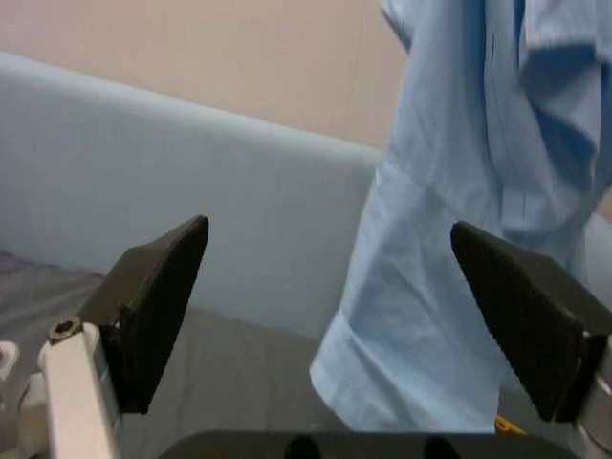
- point (229, 164) observed depth: 46.4 centimeters
- sensor-to-point (184, 172) distance: 47.2 centimeters
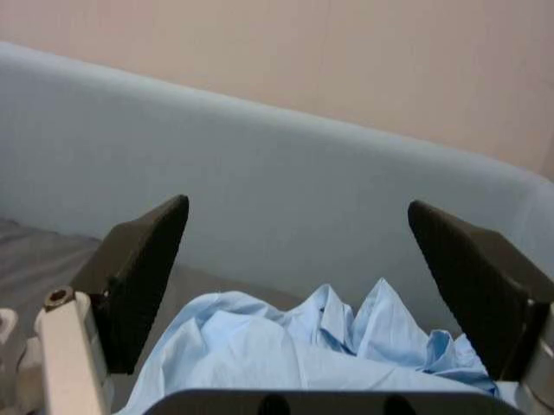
- point (420, 34) observed depth: 49.6 centimeters
- sensor-to-point (204, 308) distance: 49.6 centimeters
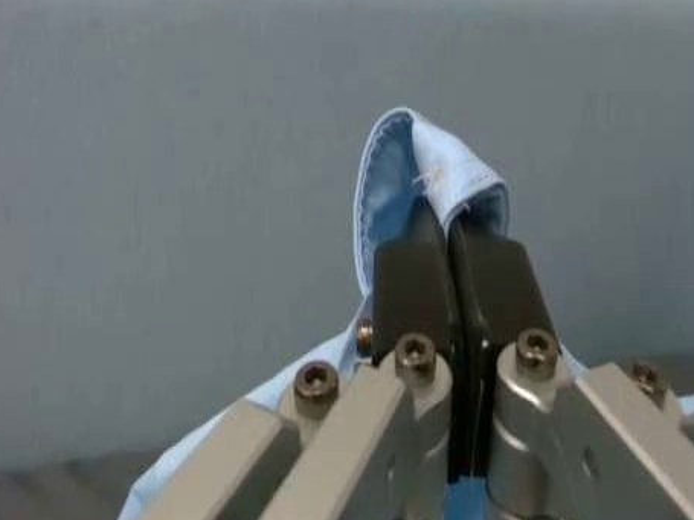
- point (51, 26) observed depth: 43.1 centimeters
- sensor-to-point (475, 365) distance: 9.9 centimeters
